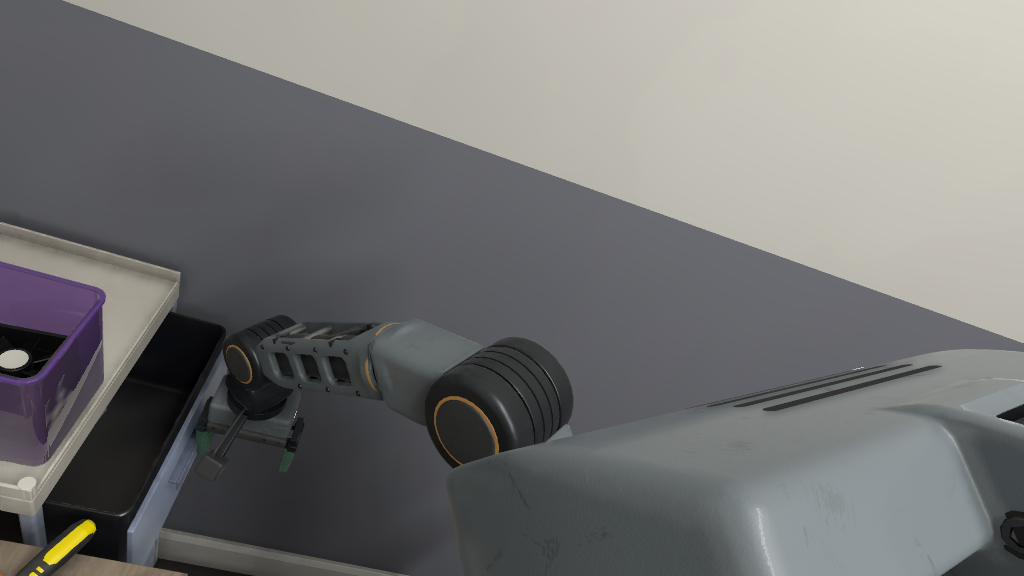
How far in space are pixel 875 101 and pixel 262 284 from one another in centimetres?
80.3

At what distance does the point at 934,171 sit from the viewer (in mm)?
768

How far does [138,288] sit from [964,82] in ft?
3.353

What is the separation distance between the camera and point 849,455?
11.9 centimetres

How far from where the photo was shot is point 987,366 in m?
0.202

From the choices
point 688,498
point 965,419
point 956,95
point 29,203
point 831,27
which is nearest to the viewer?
point 688,498

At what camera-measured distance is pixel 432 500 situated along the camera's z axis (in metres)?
1.213

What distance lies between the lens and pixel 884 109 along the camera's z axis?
0.720 m

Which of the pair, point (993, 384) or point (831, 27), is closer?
point (993, 384)

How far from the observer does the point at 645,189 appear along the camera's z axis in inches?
30.99

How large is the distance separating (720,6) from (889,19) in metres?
0.178

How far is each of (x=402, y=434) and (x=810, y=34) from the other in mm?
836

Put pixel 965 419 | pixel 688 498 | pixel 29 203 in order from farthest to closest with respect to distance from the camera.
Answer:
1. pixel 29 203
2. pixel 965 419
3. pixel 688 498

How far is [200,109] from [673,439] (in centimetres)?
75.0

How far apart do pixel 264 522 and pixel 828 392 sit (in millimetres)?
1314

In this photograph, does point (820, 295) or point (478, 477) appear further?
point (820, 295)

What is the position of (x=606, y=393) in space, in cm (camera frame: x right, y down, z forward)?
(15.2, 17.0, 102.1)

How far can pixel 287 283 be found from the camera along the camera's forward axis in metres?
0.885

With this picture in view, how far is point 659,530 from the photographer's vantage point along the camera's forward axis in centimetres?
10.8

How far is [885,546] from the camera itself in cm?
11.2

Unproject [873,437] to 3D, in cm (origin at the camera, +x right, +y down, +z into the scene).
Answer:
(7.3, 3.0, 12.8)

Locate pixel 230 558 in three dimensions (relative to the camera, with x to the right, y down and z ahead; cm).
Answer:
(-58.9, 56.6, 132.7)

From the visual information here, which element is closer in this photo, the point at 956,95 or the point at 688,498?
the point at 688,498
